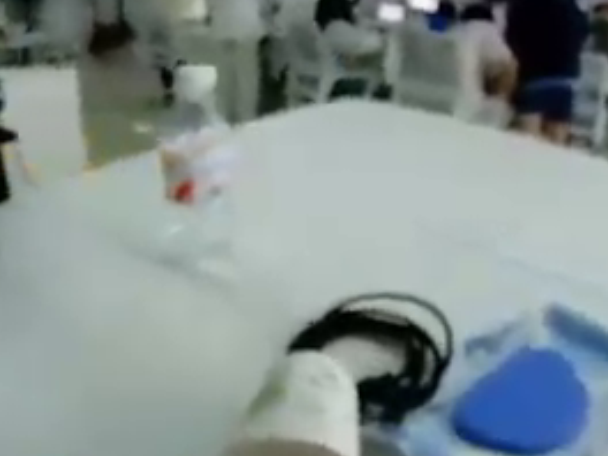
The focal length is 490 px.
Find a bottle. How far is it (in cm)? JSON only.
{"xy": [196, 137], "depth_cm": 37.3}
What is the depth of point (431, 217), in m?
0.532
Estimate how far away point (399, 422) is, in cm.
25.3
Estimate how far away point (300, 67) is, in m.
3.265
